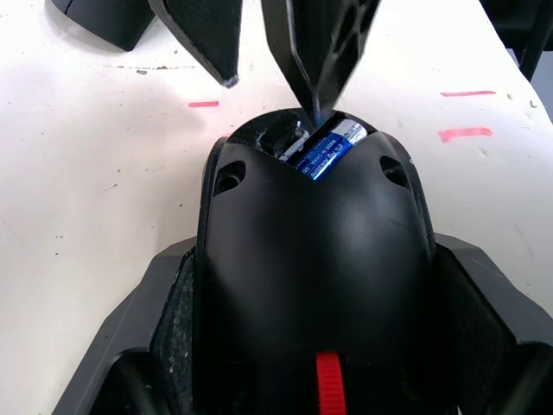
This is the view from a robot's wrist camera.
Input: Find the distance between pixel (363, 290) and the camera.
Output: 7.3 cm.
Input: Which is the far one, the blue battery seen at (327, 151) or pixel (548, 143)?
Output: Pixel (548, 143).
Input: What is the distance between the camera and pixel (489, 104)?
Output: 13.3 cm.
